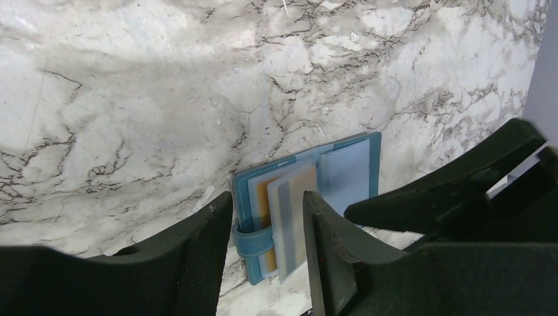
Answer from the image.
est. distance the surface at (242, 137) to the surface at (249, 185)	3.6 centimetres
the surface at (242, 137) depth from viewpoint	20.8 centimetres
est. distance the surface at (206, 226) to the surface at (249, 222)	12.6 centimetres
